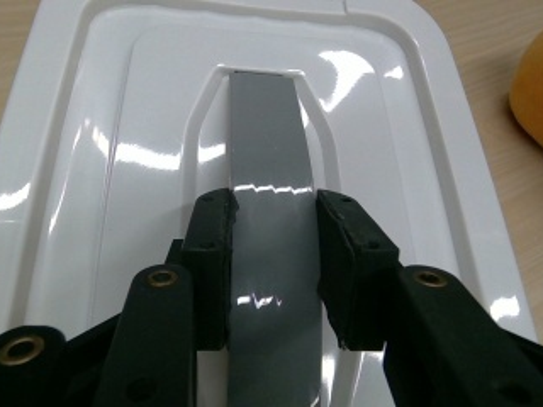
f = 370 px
The handle seen at (268, 211) has a depth from the camera of 111 mm.
The surface at (216, 206) and the handle seen at (268, 211) sit about 20 mm from each other.
Of the surface at (243, 26) and the surface at (117, 124), the more distant from the viewpoint is the surface at (243, 26).
Measured from the camera, the surface at (294, 158) is 132 mm away.
